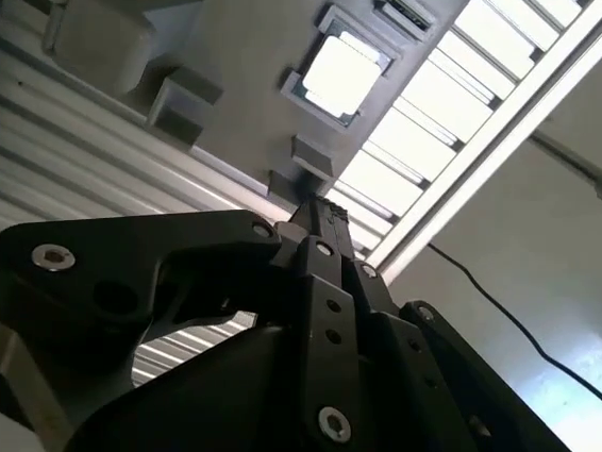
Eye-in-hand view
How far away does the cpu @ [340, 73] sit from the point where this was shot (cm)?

28.0 centimeters.

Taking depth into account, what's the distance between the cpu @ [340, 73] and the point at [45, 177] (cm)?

24.8 centimeters.

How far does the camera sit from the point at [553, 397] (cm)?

179.1 centimeters.

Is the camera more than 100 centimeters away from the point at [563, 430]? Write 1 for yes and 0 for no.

1

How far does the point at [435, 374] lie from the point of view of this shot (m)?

0.084 meters.

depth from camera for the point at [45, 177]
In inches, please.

13.4 inches.

